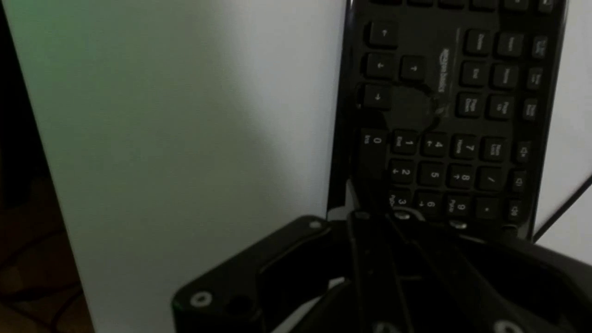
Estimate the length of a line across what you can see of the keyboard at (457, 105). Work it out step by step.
Real size ≈ 13.4 cm
Endpoints: (339, 89), (549, 119)
Apparent size = √((549 − 339)² + (119 − 89)²) = 212 px
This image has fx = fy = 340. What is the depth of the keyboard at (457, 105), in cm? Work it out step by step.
Distance = focal length × real size ÷ apparent size = 340 × 13.4 ÷ 212 = 21.5 cm
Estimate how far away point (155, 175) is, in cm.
22.3
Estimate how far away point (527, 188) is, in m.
0.220
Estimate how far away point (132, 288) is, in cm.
23.2
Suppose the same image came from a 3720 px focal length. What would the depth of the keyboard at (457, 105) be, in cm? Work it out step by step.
Distance = focal length × real size ÷ apparent size = 3720 × 13.4 ÷ 212 = 235.1 cm
